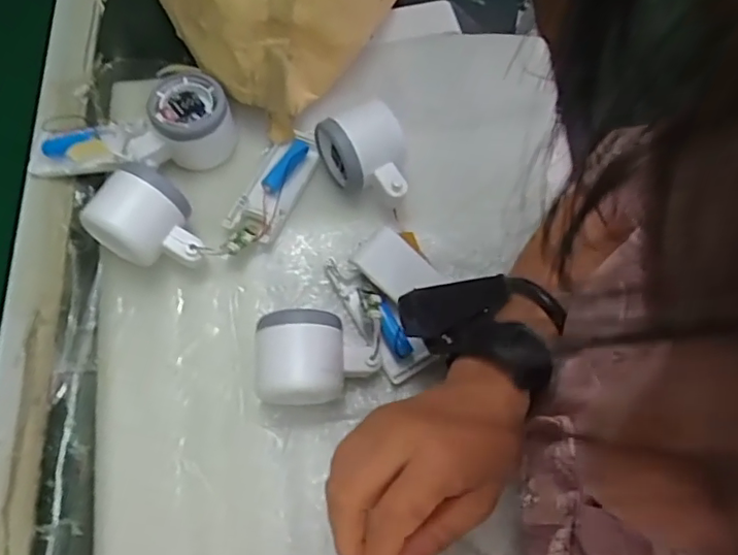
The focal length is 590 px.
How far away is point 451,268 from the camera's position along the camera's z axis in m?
0.44

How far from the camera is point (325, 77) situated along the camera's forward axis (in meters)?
0.49

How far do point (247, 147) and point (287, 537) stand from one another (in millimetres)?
299

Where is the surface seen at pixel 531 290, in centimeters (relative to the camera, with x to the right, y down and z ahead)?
(10.5, 0.8, 37.9)

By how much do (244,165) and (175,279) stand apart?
11.9 cm

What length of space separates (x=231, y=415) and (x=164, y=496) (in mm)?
66

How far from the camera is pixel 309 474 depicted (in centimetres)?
40.0

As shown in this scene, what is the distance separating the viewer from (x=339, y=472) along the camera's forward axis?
314 mm

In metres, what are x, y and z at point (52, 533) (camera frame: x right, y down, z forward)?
(-0.204, 0.165, 0.378)

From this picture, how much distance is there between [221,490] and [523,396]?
0.686 ft

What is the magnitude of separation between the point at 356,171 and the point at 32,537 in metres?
0.33

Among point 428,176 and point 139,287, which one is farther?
point 428,176

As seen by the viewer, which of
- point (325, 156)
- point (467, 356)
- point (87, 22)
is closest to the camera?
point (467, 356)

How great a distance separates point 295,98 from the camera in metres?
0.47

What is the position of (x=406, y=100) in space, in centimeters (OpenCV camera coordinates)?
(3.9, -18.2, 60.5)

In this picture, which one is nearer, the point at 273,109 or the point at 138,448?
the point at 138,448

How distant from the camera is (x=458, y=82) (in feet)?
1.92

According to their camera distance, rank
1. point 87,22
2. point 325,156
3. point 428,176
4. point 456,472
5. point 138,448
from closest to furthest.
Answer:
point 456,472, point 138,448, point 325,156, point 87,22, point 428,176

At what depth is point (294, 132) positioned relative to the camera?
1.576 ft

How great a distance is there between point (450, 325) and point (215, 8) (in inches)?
11.42

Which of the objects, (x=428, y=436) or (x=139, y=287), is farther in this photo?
(x=139, y=287)

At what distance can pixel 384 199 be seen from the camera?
0.45 m

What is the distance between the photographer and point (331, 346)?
1.264ft
